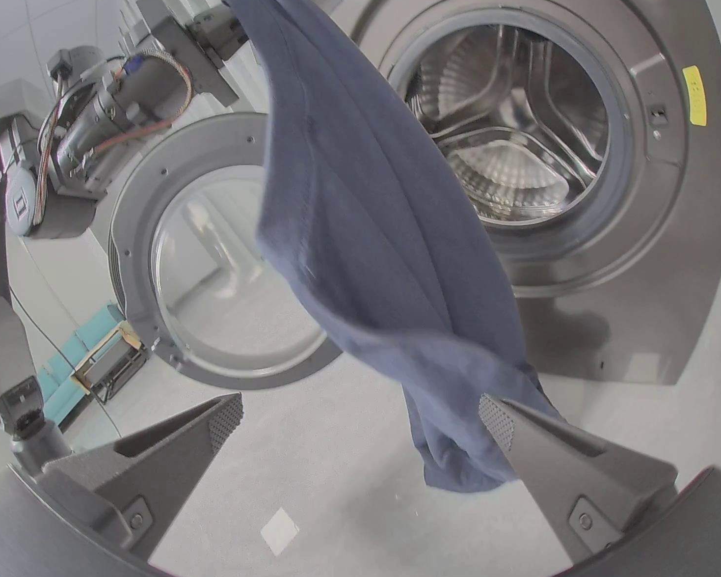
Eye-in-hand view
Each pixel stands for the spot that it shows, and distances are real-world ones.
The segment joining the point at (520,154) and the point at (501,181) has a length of 3.1 inches.
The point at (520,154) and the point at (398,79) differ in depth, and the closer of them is the point at (398,79).
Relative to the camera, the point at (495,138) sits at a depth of 18.7 inches.
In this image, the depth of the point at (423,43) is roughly 8.3 inches.
